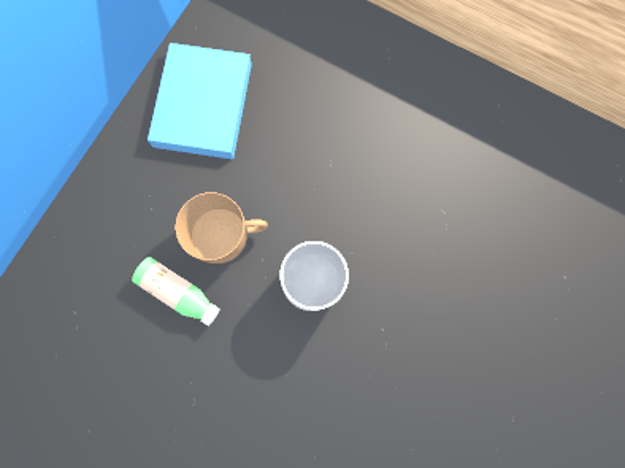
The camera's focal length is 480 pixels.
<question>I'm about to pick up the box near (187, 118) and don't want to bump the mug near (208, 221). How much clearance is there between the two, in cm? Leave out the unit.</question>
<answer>8</answer>
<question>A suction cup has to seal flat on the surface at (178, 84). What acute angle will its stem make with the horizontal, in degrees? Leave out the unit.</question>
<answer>90</answer>
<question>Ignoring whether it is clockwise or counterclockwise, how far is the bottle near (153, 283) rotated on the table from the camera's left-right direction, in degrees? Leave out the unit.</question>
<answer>32</answer>
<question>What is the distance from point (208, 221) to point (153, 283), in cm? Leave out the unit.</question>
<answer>13</answer>
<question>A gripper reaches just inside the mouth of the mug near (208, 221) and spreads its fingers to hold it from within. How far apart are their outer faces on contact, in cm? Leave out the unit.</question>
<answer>10</answer>
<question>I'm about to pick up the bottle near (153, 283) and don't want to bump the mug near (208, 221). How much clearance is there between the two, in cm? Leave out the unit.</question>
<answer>4</answer>
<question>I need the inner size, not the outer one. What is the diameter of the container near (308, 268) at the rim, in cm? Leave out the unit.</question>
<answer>9</answer>
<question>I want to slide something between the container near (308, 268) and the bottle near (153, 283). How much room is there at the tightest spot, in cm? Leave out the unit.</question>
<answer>10</answer>
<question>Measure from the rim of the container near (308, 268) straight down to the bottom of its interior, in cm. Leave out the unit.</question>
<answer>11</answer>
